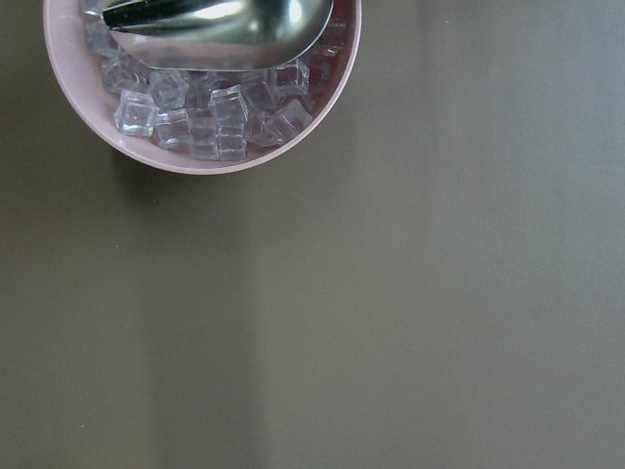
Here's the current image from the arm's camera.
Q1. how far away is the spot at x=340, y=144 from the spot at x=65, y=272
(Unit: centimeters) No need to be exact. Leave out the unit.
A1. 26

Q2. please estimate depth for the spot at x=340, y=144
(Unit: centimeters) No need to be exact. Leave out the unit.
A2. 38

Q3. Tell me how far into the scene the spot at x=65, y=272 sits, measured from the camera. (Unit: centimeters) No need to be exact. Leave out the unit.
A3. 39

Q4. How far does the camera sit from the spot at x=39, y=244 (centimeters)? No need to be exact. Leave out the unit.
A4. 39

